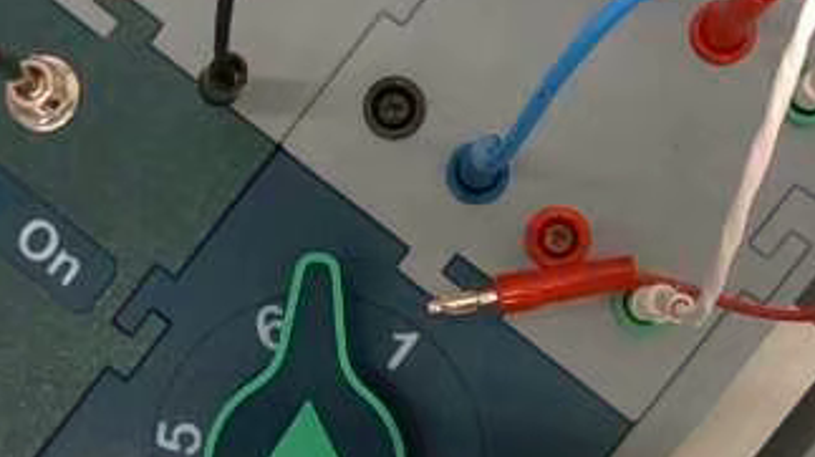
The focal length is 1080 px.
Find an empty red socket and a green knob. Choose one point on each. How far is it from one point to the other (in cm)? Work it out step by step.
Empty red socket: at (553, 231), depth ≈ 23.2 cm
Green knob: at (309, 445), depth ≈ 21.7 cm
Gap across the image ≈ 6.9 cm
Depth gap = 23.2 - 21.7 = 1.5 cm
Total distance = √(gap across the image² + depth gap²) = √(6.9² + 1.5²) = 7.1 cm
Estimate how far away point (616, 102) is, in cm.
23.3
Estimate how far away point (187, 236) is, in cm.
23.8
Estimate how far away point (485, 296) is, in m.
0.23
